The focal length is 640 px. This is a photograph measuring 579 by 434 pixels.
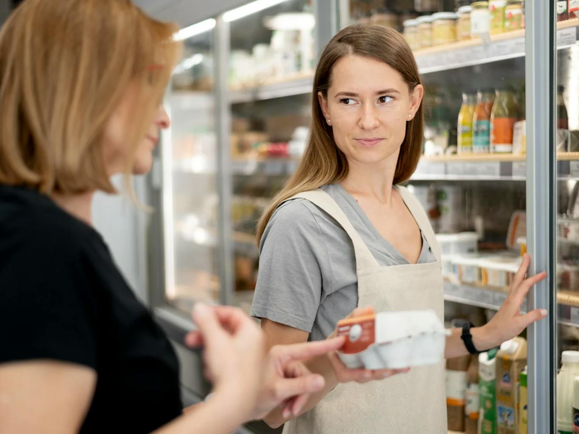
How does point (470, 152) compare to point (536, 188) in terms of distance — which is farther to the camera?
point (470, 152)

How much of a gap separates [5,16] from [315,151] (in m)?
5.37

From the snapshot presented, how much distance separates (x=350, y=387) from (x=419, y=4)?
5.31 ft

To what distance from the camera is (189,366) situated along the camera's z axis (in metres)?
3.97

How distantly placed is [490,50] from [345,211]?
0.91 meters

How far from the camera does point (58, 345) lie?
714 millimetres

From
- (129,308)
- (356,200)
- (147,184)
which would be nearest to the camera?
(129,308)

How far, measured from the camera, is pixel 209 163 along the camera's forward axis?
438 cm

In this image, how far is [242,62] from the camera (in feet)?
12.8

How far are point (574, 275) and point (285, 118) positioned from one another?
2.29m

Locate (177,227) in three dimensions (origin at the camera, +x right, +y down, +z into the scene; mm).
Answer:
(-801, 77, 4581)

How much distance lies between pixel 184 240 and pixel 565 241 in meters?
3.12

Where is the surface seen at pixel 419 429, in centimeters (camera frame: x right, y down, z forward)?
(31, 50, 151)

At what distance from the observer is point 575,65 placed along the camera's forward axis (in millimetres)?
1919

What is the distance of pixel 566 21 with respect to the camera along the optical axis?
177 cm

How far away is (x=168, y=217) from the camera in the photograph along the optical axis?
4.52 metres

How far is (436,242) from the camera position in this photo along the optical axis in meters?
1.67

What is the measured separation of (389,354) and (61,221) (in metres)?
0.52

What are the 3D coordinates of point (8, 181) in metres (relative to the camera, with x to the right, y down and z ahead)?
(-0.36, -0.05, 0.82)

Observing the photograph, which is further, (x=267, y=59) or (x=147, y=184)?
(x=147, y=184)

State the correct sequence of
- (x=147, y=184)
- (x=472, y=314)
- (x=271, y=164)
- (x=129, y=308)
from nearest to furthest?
(x=129, y=308) < (x=472, y=314) < (x=271, y=164) < (x=147, y=184)

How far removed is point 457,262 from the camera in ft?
7.61

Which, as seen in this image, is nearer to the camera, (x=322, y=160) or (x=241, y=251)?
(x=322, y=160)
